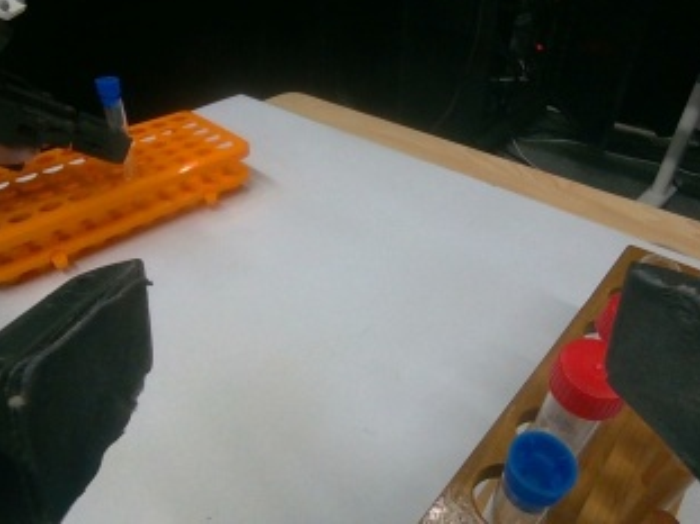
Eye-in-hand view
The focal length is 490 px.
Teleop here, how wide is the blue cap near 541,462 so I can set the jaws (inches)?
0.8 inches

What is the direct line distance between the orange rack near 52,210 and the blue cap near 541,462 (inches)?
14.9 inches

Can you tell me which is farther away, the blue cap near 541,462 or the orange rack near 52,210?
The orange rack

